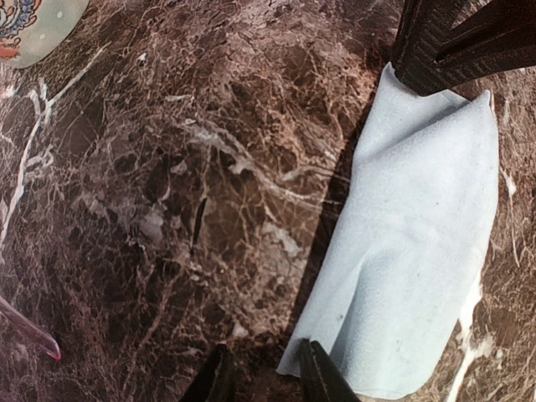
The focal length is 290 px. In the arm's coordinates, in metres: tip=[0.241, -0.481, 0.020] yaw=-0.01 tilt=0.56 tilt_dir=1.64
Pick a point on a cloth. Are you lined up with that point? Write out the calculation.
Cloth: at (404, 259)
Spot straight below the gripper: (268, 349)
Gap right in the image ≈ 0.051 m
Gap up in the image ≈ 0.032 m
Image right, in the arm's axes = (cos(yaw), sin(yaw)) = (cos(-0.01), sin(-0.01)) = (1.000, -0.010)
Image up, in the arm's axes = (-sin(yaw), cos(yaw)) = (0.010, 1.000)
Move = gap right × image right + gap up × image up = 0.051 × (1.000, -0.010) + 0.032 × (0.010, 1.000) = (0.051, 0.031) m
Target = tip + move = (0.241, -0.481) + (0.051, 0.031) = (0.292, -0.450) m
Length of the move = √(0.051² + 0.031²) = 0.060 m
Lined up (within 0.02 m)? 0.060 ≥ 0.02, so no
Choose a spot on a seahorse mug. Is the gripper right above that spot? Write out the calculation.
Seahorse mug: at (34, 33)
Spot straight below the gripper: (268, 349)
Gap right in the image ≈ -0.119 m
Gap up in the image ≈ 0.144 m
Image right, in the arm's axes = (cos(yaw), sin(yaw)) = (cos(-0.01), sin(-0.01)) = (1.000, -0.010)
Image up, in the arm's axes = (-sin(yaw), cos(yaw)) = (0.010, 1.000)
Move = gap right × image right + gap up × image up = -0.119 × (1.000, -0.010) + 0.144 × (0.010, 1.000) = (-0.118, 0.145) m
Target = tip + move = (0.241, -0.481) + (-0.118, 0.145) = (0.123, -0.336) m
Length of the move = √((-0.118)² + 0.145²) = 0.187 m
Lined up (within 0.02 m)? 0.187 ≥ 0.02, so no
